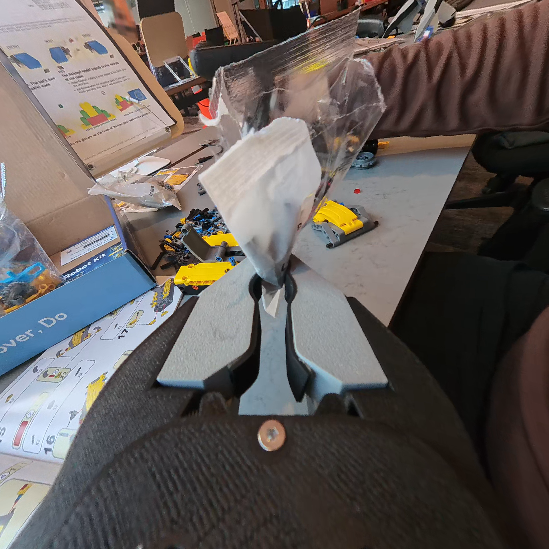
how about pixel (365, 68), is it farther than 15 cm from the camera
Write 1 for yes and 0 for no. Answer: 0
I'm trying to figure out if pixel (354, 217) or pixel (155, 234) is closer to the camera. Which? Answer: pixel (354, 217)
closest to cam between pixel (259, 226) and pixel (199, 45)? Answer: pixel (259, 226)
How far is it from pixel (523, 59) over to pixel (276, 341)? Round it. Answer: 38 cm
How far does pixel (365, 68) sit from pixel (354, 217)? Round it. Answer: 19 cm
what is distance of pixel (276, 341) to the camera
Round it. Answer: 20 cm
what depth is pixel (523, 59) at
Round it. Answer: 24 cm
